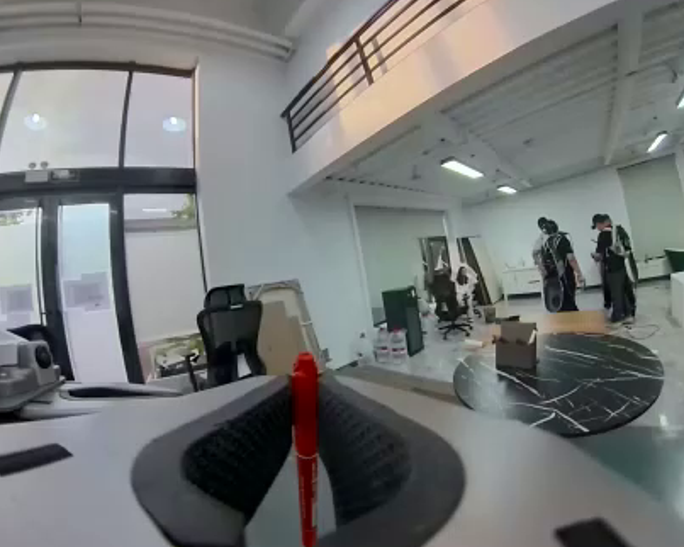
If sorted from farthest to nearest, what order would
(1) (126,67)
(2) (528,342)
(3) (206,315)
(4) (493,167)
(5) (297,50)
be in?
(4) (493,167) → (5) (297,50) → (1) (126,67) → (3) (206,315) → (2) (528,342)

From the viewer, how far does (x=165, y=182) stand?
264.8 centimetres

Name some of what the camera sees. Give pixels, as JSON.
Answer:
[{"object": "slim red marker", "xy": [304, 447]}]

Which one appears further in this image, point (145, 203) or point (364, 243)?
point (364, 243)

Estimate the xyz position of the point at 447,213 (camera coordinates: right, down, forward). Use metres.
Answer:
(2.869, -1.577, 6.690)

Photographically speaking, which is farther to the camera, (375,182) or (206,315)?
(375,182)

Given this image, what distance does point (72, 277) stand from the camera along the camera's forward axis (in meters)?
1.960

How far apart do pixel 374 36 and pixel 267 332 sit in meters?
3.520

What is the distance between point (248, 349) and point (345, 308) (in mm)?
2256

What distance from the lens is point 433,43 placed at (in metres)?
1.562

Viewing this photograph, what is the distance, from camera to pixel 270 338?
9.639 feet

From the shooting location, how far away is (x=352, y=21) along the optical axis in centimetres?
235.4

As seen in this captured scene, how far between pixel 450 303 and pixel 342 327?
216.6 cm

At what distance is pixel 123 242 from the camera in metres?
2.331

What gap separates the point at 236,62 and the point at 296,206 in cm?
259.8

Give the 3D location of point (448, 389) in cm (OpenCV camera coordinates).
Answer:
(122.0, 131.2, 276.2)

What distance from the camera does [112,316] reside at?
2.247 meters

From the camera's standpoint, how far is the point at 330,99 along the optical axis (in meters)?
2.799
